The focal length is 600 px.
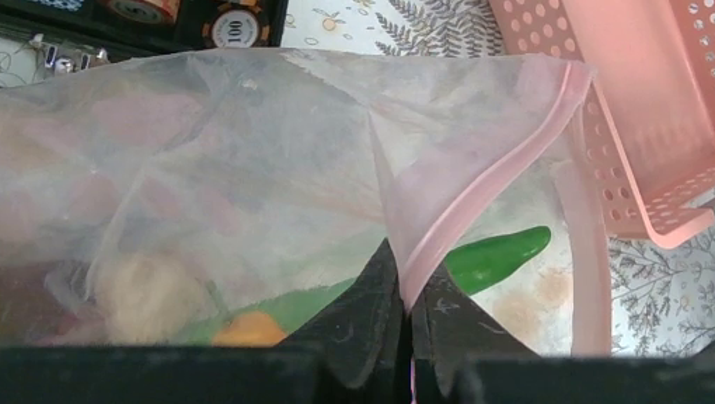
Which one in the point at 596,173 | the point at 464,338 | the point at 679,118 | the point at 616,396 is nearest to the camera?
the point at 616,396

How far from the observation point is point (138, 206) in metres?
0.336

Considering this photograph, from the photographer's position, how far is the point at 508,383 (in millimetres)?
33

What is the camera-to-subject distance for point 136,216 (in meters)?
0.336

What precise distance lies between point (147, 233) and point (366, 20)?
0.196 metres

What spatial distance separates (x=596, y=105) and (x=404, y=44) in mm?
137

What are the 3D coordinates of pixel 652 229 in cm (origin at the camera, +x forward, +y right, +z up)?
(37.5, 19.2, -1.8)

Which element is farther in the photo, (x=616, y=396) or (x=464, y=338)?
(x=464, y=338)

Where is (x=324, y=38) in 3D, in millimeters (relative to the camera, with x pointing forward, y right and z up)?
(395, -21, 107)

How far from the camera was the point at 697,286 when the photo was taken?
1.626ft

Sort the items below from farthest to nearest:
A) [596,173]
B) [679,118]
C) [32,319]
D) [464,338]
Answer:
[679,118] → [596,173] → [32,319] → [464,338]

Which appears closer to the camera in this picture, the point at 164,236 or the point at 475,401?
the point at 475,401

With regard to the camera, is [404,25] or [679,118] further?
[679,118]

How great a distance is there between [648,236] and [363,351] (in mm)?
349

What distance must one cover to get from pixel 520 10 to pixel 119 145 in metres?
0.272

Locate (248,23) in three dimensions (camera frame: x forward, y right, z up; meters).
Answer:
(0.352, -0.062, 0.104)

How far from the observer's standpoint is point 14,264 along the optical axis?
0.324m

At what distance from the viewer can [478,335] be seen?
0.285 ft

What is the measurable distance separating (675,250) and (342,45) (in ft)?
1.074

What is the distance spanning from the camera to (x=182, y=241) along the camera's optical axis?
33.4 cm

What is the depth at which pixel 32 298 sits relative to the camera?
0.320 m

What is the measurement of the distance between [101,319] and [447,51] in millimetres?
278

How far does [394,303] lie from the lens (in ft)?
0.334
